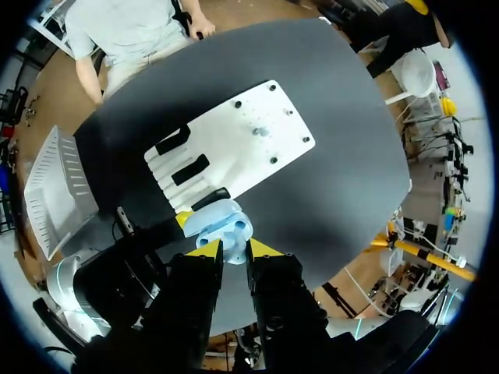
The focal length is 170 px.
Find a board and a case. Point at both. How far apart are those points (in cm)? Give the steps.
Board: at (249, 155), depth: about 29.0 cm
Case: at (221, 222), depth: about 12.5 cm
Difference across the image: about 8.4 cm
Depth difference = 29.0 - 12.5 = 16.5 cm
Straight-line distance = sqrt(difference across the image^2 + depth difference^2) = sqrt(8.4^2 + 16.5^2) = 18.5 cm
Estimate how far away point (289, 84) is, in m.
0.297
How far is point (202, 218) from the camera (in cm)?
11.8
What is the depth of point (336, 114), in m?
0.312
